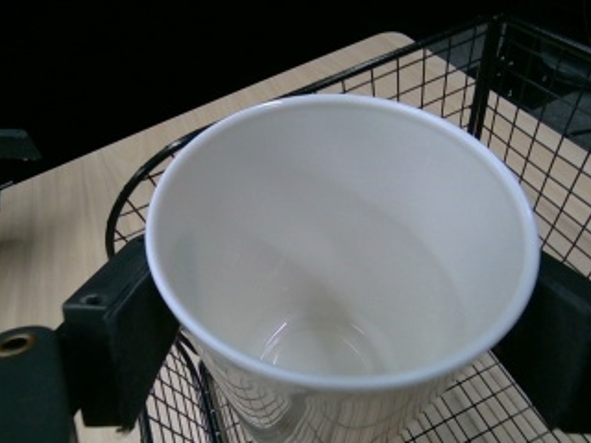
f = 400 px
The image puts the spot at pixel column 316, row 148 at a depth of 10 cm.
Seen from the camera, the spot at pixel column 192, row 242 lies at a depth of 9 cm.
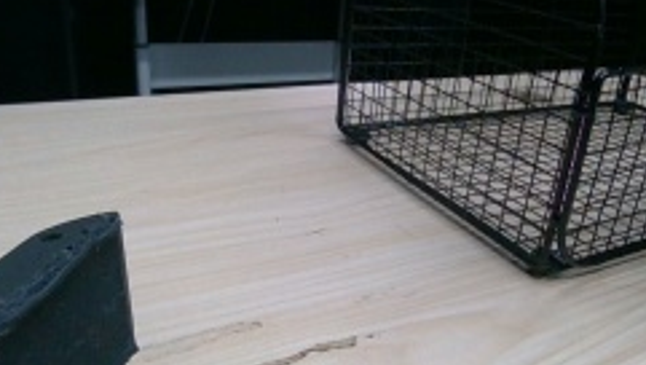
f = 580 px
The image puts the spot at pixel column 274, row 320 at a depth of 23 cm.
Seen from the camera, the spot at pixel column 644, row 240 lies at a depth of 30 cm.
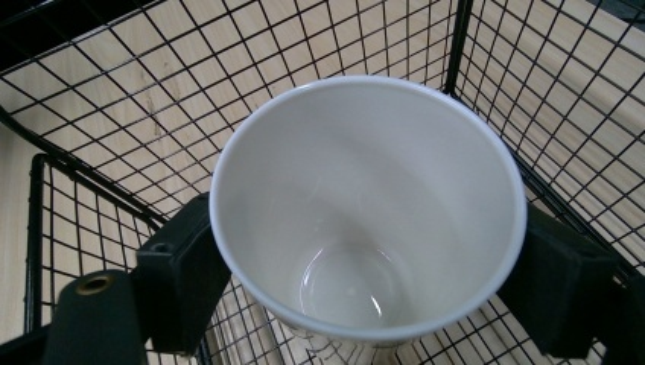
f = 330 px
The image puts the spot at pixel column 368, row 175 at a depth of 10 cm.
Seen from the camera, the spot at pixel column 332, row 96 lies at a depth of 8 cm.
